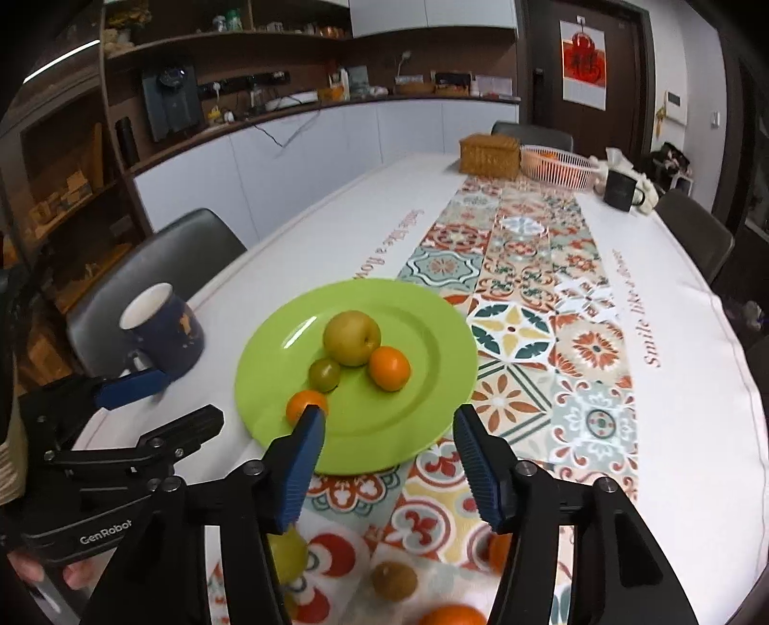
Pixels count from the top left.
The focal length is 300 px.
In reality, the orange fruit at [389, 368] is 0.036 meters wide.
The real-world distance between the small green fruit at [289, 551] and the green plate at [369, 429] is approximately 0.111 meters.
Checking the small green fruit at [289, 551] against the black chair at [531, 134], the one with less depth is the small green fruit.
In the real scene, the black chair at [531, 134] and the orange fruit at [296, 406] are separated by 1.301 meters, point to point.
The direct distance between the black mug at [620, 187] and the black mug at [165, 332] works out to 0.932 meters.
